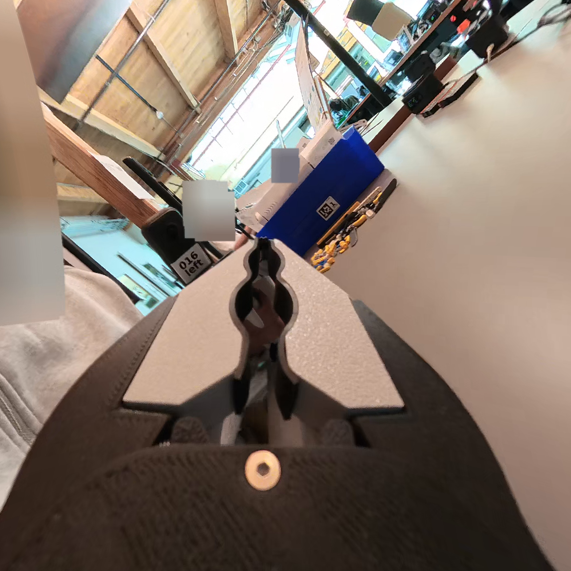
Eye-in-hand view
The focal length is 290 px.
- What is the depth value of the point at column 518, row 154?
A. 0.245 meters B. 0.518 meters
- A
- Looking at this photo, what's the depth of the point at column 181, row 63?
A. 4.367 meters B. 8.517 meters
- A
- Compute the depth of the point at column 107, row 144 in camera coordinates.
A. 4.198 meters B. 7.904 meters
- A
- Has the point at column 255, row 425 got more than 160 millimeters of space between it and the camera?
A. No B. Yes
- B
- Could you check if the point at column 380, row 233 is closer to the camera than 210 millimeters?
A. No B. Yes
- A
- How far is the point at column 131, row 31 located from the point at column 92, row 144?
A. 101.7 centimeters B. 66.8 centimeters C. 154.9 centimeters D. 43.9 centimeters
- C
